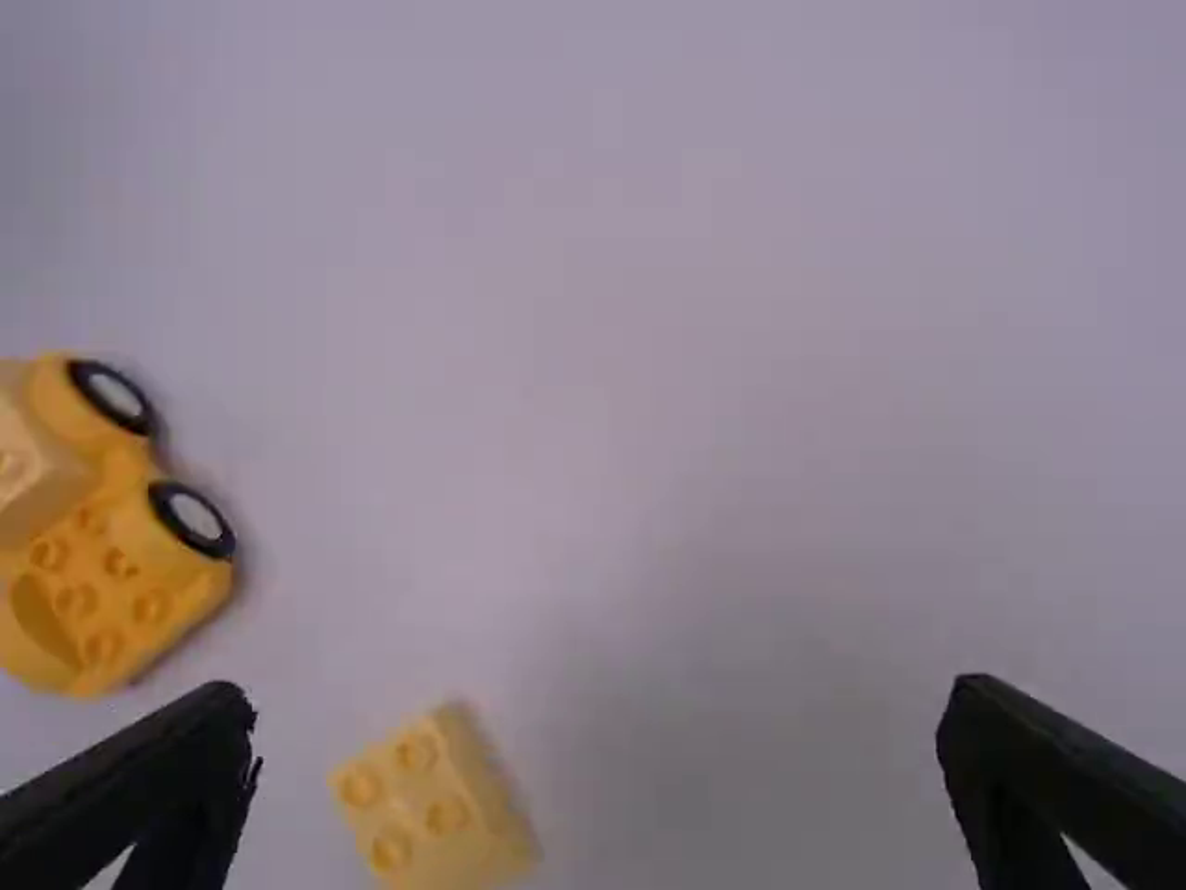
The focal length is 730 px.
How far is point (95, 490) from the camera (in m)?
0.201
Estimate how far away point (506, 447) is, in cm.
21.5
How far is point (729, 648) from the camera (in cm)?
19.7
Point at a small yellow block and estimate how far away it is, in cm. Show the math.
Location: (427, 805)
Opposite edges: (360, 852), (504, 779)
Size in pixels = √((504 − 360)² + (852 − 779)²) = 161 px
Actual size ≈ 3.9 cm
Distance = focal length × actual size ÷ size in pixels = 730 × 3.9 ÷ 161 = 17.7 cm
